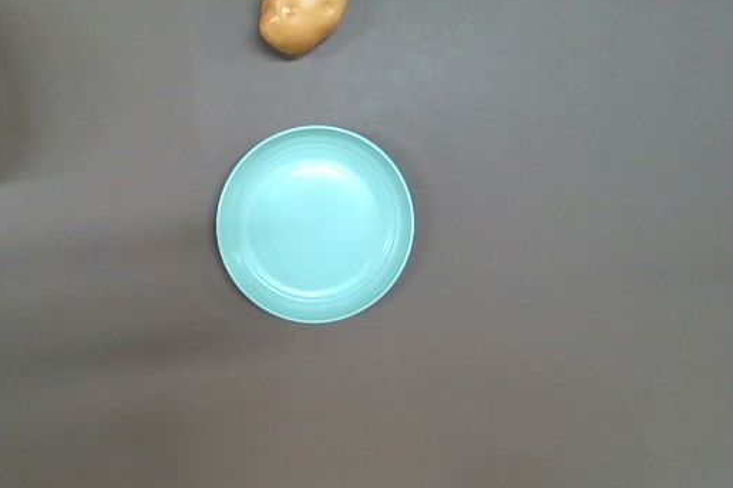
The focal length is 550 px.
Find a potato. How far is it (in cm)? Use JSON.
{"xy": [302, 6], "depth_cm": 46.5}
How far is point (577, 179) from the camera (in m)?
0.556
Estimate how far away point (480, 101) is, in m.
0.535
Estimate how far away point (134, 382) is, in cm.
61.5
